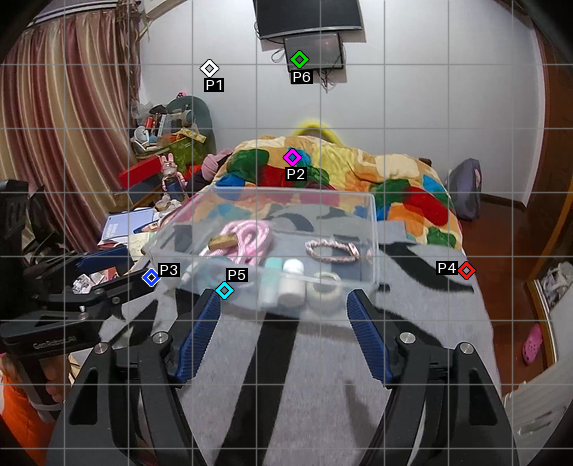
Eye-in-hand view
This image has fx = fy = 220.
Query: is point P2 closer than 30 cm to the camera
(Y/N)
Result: N.
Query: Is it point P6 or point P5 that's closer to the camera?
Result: point P5
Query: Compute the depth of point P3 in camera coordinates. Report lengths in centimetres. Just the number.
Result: 13.9
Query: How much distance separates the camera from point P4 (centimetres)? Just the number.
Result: 23.0
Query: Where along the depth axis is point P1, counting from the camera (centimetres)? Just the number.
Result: 136.3
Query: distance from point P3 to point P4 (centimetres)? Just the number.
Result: 36.8
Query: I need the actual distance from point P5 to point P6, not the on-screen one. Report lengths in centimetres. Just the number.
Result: 159.3
